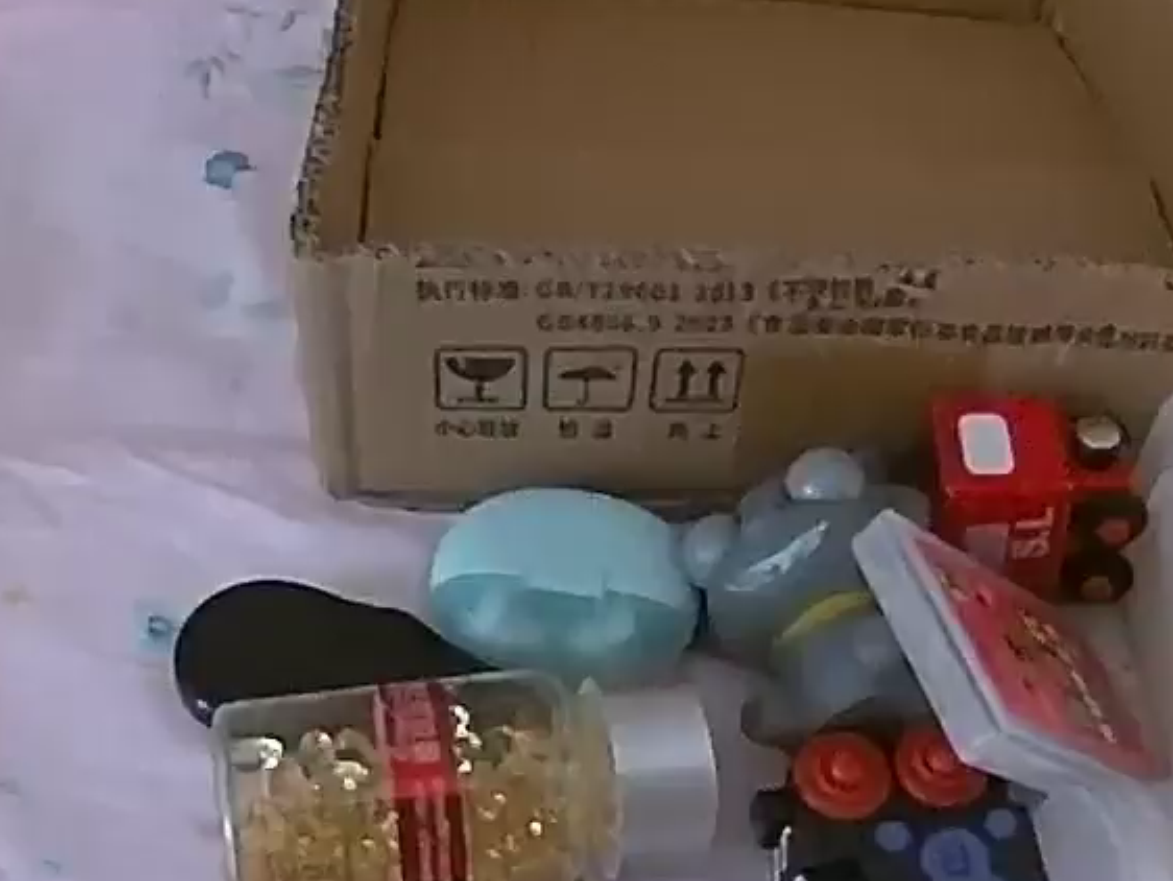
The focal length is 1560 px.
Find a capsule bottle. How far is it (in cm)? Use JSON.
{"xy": [428, 794], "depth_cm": 27.7}
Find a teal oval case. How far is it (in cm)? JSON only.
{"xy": [564, 587], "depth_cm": 33.2}
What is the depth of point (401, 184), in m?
0.434
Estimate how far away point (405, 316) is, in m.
0.328
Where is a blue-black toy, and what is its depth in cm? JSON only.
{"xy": [917, 859], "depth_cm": 28.1}
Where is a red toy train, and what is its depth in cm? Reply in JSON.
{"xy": [1034, 491], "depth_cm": 31.5}
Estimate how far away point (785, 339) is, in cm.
32.7
